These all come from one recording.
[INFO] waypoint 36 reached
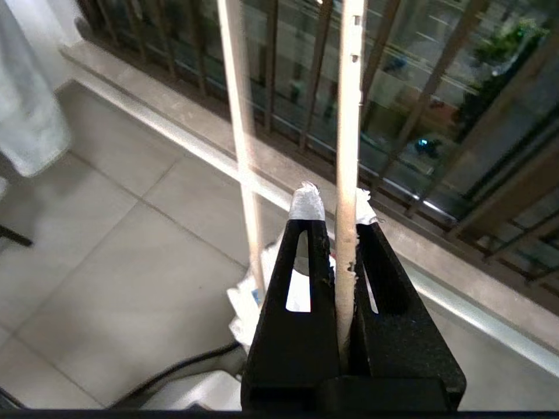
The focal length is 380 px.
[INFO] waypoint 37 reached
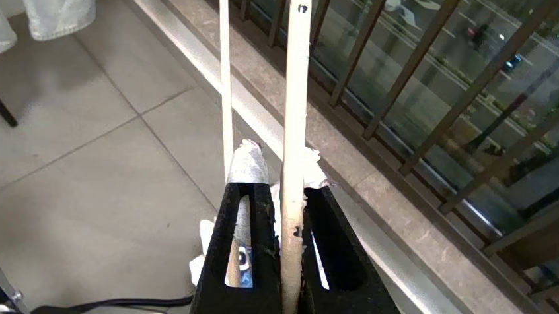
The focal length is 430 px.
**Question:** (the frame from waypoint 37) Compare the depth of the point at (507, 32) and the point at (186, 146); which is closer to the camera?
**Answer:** point at (507, 32)

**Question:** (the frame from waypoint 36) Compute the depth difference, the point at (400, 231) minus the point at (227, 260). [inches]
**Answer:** -9.3

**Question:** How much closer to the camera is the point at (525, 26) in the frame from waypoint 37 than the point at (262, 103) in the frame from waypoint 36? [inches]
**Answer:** 15.8

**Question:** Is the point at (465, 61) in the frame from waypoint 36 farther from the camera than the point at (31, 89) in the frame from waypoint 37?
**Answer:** No

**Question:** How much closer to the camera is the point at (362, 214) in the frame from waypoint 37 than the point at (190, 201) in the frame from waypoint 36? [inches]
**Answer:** 12.0

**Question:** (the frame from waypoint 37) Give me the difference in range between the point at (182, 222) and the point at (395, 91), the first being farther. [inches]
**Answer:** 11.1

